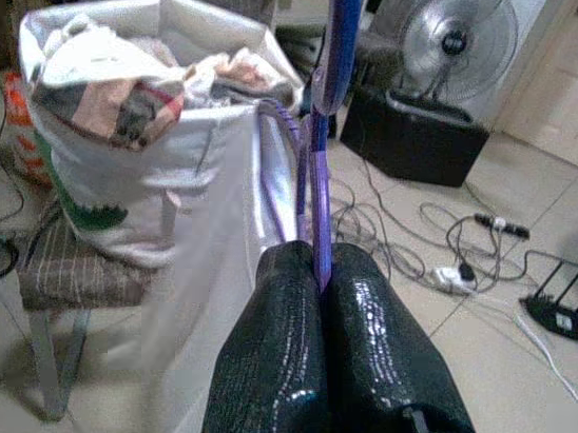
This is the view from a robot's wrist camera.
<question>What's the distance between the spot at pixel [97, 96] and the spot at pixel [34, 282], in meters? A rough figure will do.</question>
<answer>0.32</answer>
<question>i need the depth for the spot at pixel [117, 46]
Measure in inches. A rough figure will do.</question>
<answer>22</answer>
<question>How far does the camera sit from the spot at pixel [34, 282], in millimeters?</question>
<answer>613</answer>
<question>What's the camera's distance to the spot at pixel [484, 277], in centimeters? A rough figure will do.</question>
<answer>155</answer>
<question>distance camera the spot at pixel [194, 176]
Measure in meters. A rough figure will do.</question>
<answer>0.59</answer>
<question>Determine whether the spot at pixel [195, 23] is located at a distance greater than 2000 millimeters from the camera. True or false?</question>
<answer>False</answer>
